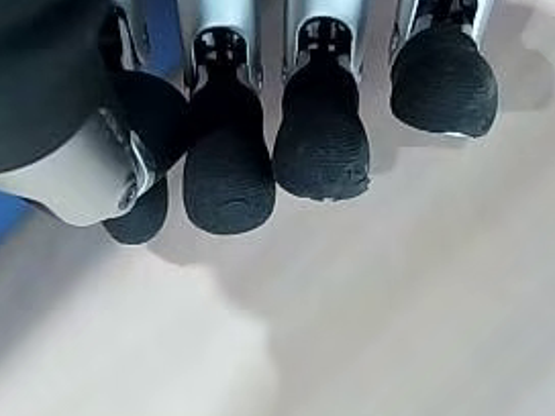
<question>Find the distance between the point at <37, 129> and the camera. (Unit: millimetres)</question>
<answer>77 mm.</answer>
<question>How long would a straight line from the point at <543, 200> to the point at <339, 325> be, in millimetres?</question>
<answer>57 mm.</answer>
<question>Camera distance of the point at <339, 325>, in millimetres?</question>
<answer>169 mm.</answer>
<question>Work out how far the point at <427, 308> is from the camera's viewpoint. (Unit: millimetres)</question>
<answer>165 mm.</answer>
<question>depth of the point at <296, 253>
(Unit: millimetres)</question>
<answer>177 mm.</answer>
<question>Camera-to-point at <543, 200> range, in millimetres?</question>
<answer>164 mm.</answer>
